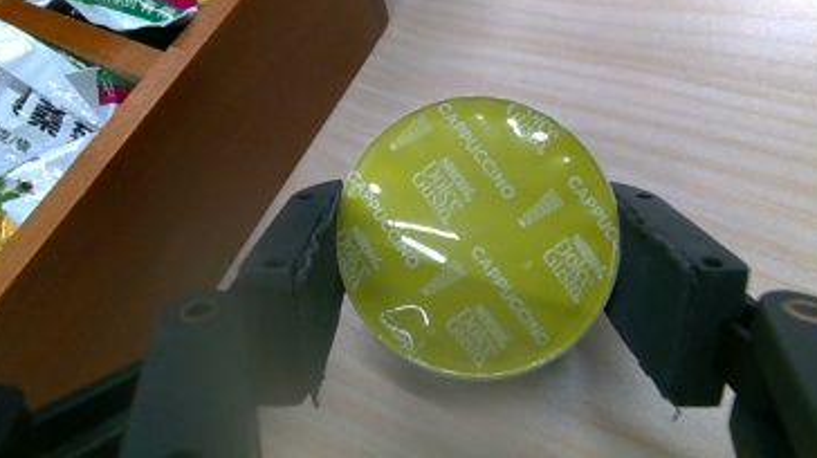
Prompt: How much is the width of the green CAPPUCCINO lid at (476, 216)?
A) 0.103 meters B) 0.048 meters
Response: B

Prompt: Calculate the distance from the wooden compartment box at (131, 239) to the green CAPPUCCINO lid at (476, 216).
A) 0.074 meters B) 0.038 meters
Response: A

